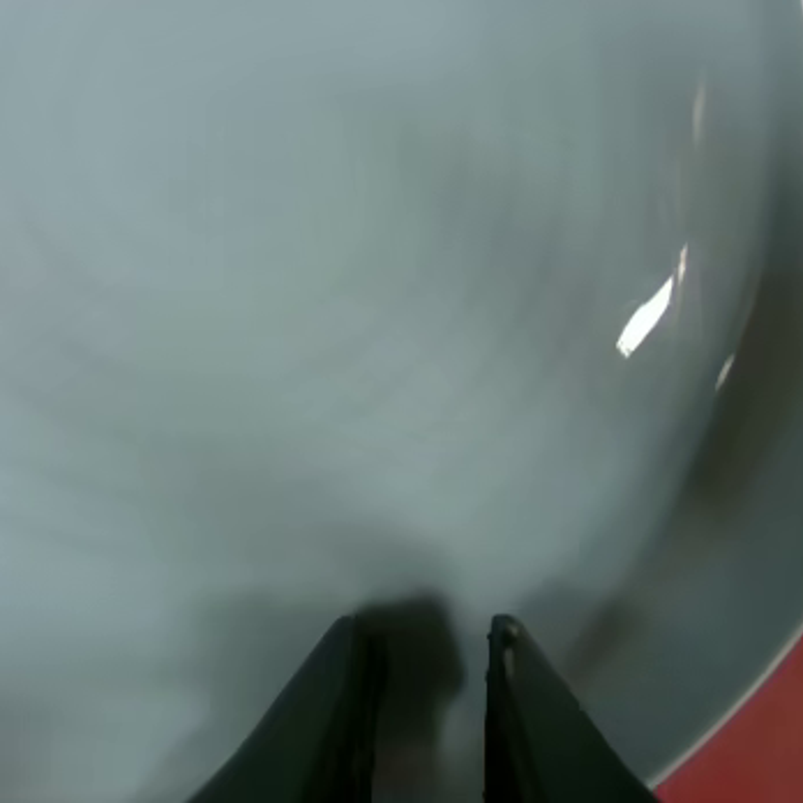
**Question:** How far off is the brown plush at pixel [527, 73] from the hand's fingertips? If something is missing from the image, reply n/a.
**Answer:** n/a

